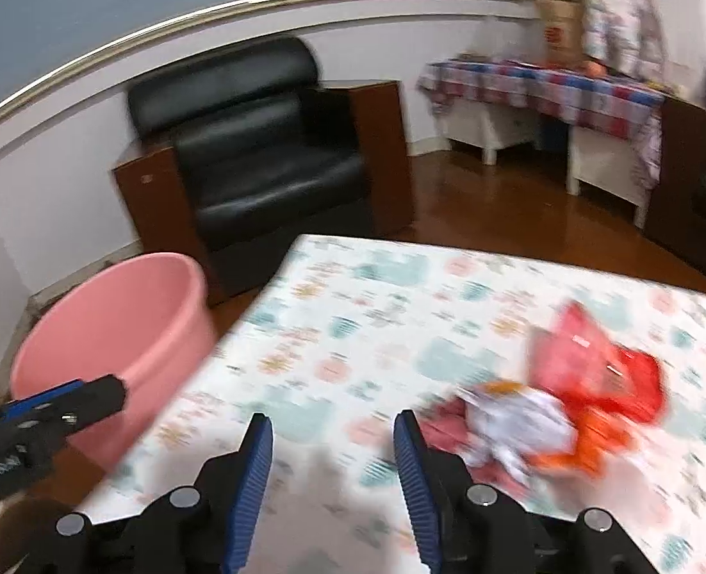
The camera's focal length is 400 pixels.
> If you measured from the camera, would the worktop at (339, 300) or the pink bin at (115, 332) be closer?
The worktop.
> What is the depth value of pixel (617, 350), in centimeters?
Approx. 22 cm.
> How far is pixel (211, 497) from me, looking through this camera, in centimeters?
Approx. 7 cm.
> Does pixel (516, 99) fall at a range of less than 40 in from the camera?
No.
